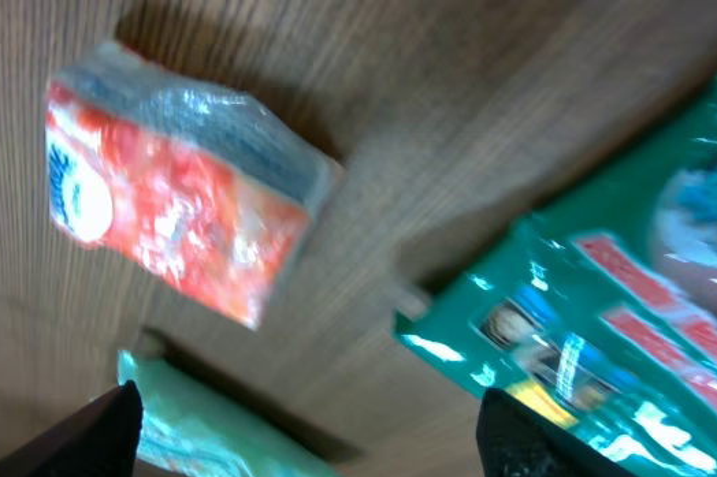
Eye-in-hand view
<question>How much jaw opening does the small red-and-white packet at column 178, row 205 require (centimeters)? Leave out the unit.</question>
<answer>6.7</answer>
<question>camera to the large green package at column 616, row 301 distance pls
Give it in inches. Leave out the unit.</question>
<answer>4.4</answer>
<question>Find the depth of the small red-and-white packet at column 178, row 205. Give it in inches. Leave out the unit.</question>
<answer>4.4</answer>
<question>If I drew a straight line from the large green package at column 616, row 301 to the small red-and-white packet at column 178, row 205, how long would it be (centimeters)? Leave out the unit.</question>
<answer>11.3</answer>
